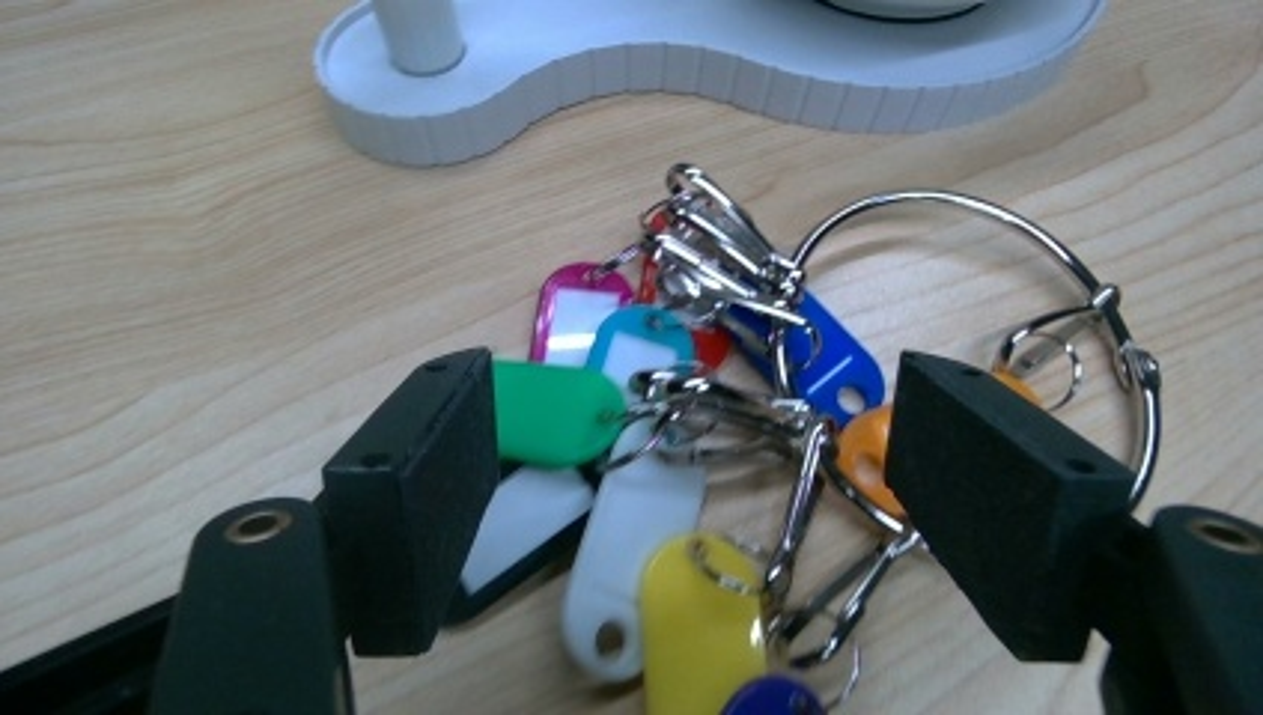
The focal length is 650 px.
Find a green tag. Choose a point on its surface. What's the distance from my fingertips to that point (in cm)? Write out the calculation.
Where the fingertips would meet: pixel (687, 401), depth ≈ 11.4 cm
Green tag: pixel (558, 400), depth ≈ 12.7 cm
Forward = object depth - fingertip depth = 12.7 - 11.4 = 1.3 cm
Right of the fingertips ≈ -2.4 cm
Down from the fingertips ≈ 0.1 cm
Distance = √(forward² + right² + down²) = √(1.3² + (-2.4)² + 0.1²) = 2.7 cm
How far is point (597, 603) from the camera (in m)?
0.110
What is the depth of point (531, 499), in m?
0.123
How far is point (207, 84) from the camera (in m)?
0.185
